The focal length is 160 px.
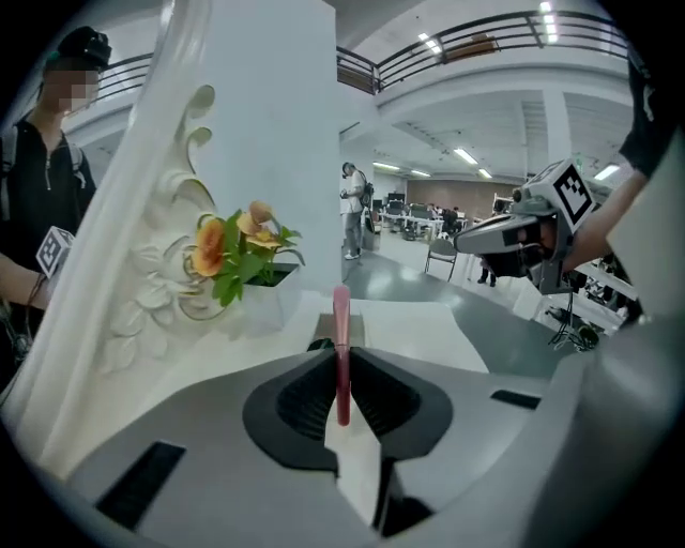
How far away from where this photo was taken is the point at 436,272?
2680mm

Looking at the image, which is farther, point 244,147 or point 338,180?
point 338,180

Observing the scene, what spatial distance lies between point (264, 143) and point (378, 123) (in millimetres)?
3647

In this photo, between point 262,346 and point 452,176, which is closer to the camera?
point 262,346

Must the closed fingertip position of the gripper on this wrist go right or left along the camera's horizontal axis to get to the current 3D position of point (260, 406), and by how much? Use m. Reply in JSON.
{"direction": "left", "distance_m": 0.035}

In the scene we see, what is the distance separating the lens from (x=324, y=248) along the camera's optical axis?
618 mm

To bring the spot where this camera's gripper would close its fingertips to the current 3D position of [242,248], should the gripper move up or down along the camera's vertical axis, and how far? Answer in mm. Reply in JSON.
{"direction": "up", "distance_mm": 76}

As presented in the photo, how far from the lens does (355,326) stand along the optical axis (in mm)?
256

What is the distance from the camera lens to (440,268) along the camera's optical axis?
2.83 metres

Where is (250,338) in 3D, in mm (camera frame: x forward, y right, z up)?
(177, -112, -83)

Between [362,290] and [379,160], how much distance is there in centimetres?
421.6

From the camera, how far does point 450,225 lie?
15.150 feet

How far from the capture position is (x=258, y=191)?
40.2cm

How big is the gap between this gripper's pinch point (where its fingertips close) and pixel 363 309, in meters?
0.27

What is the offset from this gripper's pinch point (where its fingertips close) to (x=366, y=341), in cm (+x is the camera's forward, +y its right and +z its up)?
(8.3, 2.4, -3.6)

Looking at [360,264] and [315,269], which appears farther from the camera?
[360,264]

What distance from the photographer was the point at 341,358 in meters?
0.10

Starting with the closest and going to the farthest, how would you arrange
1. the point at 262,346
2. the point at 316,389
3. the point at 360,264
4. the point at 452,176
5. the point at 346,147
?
1. the point at 316,389
2. the point at 262,346
3. the point at 360,264
4. the point at 346,147
5. the point at 452,176

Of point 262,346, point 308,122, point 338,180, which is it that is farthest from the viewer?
point 338,180

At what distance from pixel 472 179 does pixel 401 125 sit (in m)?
3.38

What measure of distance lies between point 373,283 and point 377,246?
166.9 cm

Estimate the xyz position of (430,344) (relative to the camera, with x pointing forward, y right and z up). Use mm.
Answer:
(265, 167, -136)

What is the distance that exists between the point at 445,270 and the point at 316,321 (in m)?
3.24

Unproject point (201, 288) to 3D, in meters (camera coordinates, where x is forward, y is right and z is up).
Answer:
(0.148, -0.156, -0.019)

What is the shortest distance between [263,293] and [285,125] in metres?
0.52

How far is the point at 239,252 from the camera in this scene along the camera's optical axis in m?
0.14

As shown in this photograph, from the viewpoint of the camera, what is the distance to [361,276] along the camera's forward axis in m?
2.51
